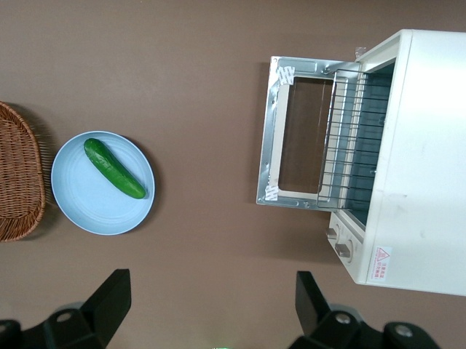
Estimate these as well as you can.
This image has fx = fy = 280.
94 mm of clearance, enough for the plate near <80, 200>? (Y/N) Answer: N
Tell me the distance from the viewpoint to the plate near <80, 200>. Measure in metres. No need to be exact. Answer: 0.62 m
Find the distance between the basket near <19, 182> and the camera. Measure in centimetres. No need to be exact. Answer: 62 cm
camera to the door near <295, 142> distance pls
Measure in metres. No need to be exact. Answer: 0.59 m
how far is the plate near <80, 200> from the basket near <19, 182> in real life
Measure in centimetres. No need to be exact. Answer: 14 cm
